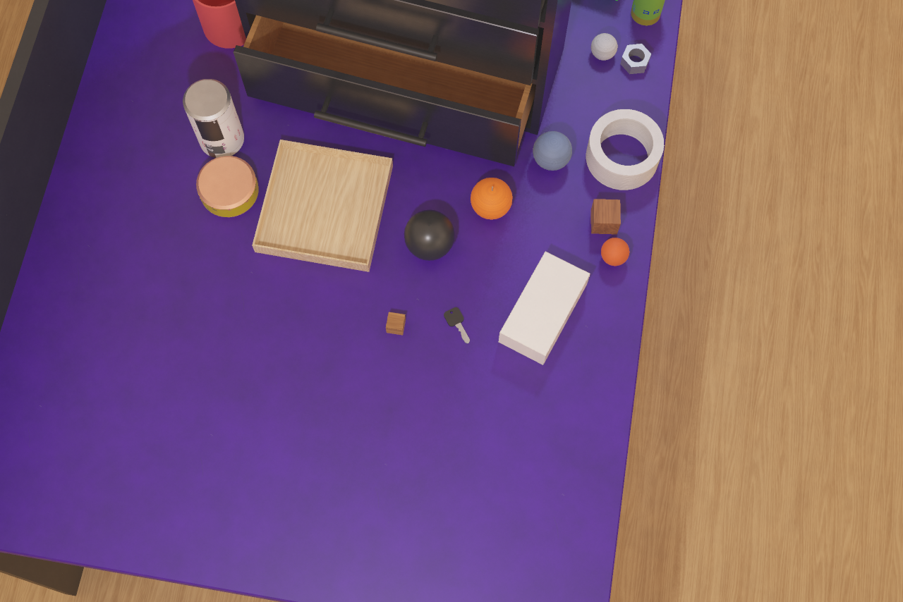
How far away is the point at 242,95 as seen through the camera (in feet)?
5.728

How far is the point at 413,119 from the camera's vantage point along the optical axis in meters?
1.646

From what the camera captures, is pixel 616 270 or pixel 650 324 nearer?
pixel 616 270

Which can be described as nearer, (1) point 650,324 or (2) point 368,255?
(2) point 368,255

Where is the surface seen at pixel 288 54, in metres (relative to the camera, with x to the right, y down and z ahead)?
(-0.245, -0.372, 1.753)

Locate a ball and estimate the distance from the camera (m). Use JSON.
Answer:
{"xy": [429, 235], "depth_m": 1.594}

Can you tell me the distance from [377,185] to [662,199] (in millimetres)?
872

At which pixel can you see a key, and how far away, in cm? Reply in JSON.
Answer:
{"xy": [456, 321], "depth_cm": 162.0}

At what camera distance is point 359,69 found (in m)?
1.744

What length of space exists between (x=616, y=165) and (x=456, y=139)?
230 millimetres

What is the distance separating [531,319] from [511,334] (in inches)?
1.39

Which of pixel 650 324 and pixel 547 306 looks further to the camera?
pixel 650 324

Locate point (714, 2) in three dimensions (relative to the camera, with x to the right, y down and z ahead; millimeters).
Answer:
(575, -652, 2538)

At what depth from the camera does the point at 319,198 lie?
168.4 cm

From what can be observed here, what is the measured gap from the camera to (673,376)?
2.248 meters

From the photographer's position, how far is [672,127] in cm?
243.3

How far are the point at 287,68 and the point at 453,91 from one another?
25.8 centimetres

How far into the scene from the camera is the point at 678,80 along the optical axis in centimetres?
247.2

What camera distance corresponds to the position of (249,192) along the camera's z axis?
1.653m
